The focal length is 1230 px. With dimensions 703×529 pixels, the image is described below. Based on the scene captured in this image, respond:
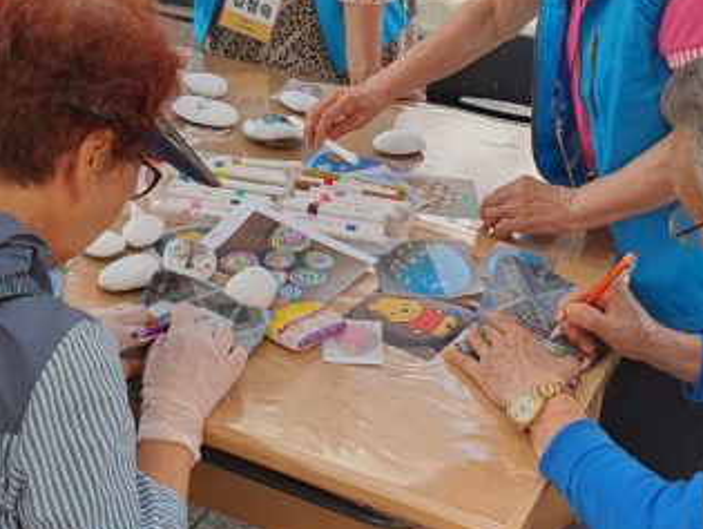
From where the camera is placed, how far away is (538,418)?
1688mm

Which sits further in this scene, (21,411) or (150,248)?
(150,248)

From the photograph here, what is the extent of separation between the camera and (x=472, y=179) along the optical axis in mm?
2373

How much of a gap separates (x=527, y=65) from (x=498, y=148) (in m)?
0.45

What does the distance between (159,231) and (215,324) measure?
0.32 metres

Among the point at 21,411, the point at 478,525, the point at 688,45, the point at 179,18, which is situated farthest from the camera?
the point at 179,18

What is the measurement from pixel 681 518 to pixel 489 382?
0.35 m

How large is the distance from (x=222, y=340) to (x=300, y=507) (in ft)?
1.30

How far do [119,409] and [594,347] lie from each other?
856 mm

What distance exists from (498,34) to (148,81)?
1.34 m

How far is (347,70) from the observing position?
8.90ft

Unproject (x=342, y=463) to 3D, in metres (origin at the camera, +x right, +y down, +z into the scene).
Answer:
(-0.01, 0.25, 1.60)

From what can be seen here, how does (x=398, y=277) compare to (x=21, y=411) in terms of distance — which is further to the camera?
(x=398, y=277)

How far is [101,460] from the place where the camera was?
1.22 metres

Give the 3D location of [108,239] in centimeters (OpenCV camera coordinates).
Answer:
(-39, -4, 196)

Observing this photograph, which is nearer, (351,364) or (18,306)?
(18,306)

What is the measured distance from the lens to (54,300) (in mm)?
1243

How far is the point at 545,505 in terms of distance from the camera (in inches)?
79.5

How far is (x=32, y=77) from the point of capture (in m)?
1.27

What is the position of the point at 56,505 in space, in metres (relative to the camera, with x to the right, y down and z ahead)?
(-0.29, 0.23, 1.19)

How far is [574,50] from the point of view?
2163 mm

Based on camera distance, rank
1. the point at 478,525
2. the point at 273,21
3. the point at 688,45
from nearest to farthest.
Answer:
the point at 478,525
the point at 688,45
the point at 273,21

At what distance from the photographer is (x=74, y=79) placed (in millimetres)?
1274
